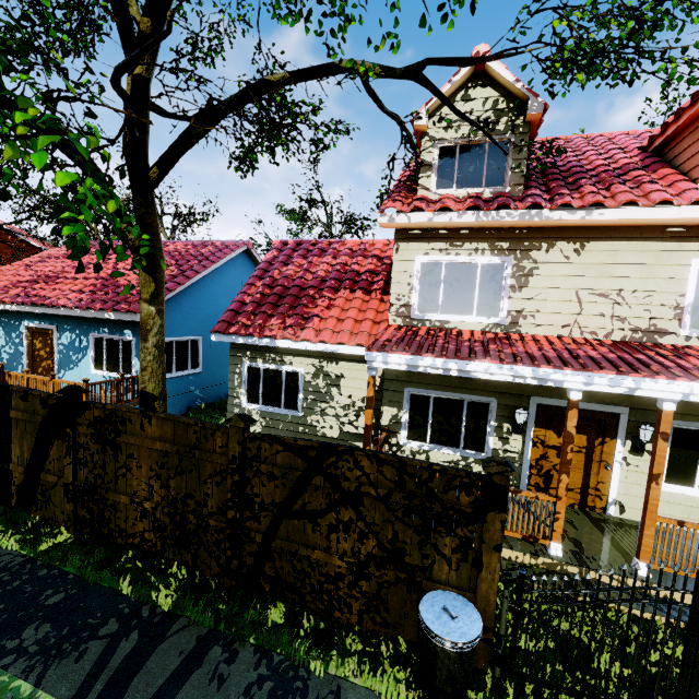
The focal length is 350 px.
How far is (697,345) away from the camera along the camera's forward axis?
6.44 metres

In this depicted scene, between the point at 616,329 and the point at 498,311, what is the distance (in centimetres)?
216

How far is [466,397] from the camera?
774 centimetres

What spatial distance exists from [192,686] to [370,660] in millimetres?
2001

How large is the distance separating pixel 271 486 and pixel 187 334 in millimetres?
9788

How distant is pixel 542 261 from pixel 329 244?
7.27 m

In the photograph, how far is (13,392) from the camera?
251 inches

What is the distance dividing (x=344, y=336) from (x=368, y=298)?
164cm

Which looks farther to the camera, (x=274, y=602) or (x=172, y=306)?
(x=172, y=306)

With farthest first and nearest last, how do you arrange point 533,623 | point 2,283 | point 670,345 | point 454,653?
point 2,283
point 670,345
point 533,623
point 454,653

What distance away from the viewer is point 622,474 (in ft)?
22.8

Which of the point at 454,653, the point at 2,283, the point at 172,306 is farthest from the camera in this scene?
the point at 2,283

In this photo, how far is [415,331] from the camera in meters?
7.47

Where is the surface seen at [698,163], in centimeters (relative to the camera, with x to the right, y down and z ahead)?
(631, -337, 632)

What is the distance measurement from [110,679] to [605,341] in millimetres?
8989

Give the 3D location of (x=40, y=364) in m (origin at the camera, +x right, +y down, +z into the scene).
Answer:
(-11.45, 0.55, 12.97)

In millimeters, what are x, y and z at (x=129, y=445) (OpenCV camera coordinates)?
(-3525, 1531, 5598)

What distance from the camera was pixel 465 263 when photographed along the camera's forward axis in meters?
7.60

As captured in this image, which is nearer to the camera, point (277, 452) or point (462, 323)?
point (277, 452)

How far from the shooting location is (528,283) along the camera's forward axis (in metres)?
7.21

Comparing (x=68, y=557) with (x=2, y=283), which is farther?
(x=2, y=283)

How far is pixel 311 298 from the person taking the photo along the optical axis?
1038cm

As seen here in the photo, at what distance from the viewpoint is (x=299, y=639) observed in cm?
430
